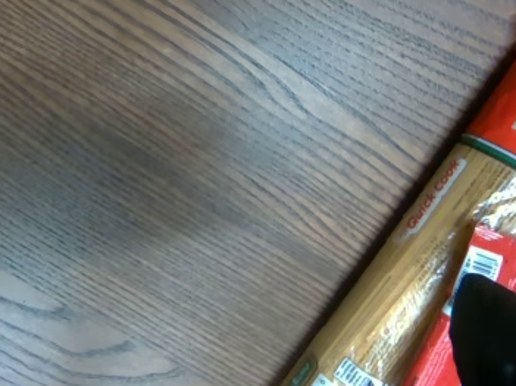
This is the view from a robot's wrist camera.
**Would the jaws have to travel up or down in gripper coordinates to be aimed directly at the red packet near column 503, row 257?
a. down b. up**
a. down

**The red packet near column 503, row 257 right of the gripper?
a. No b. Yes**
b. Yes

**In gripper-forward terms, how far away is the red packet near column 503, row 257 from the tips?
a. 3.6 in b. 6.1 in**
a. 3.6 in

